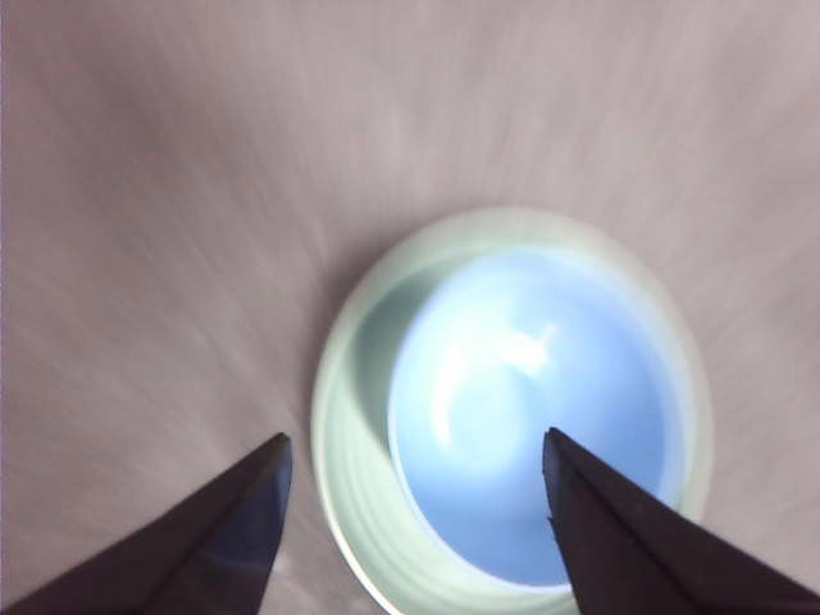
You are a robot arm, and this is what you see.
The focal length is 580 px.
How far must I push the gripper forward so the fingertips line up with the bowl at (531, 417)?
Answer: Something like 167 millimetres.
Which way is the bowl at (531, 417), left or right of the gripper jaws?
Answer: Hmm, right.
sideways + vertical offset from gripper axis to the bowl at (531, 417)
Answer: Move the gripper 59 millimetres to the right and 93 millimetres down.
